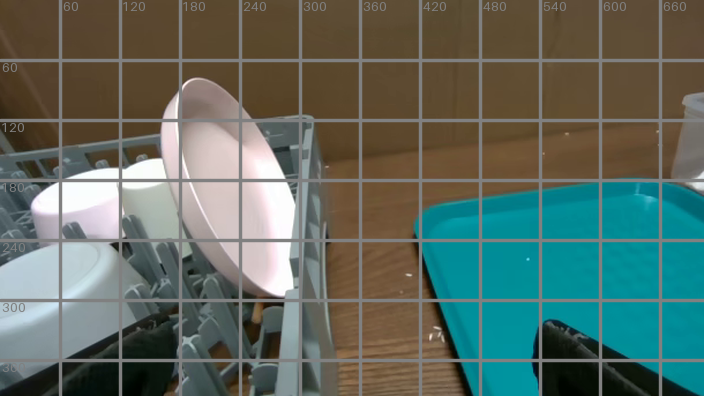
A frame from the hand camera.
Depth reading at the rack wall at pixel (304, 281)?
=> 8.6 inches
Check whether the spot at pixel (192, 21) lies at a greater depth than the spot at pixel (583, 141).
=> no
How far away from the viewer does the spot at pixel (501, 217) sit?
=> 16.6 inches
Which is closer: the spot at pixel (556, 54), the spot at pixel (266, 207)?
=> the spot at pixel (266, 207)
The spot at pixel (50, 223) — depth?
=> 14.3 inches
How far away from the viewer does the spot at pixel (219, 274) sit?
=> 9.8 inches
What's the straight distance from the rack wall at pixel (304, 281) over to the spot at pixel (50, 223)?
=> 12.0 inches
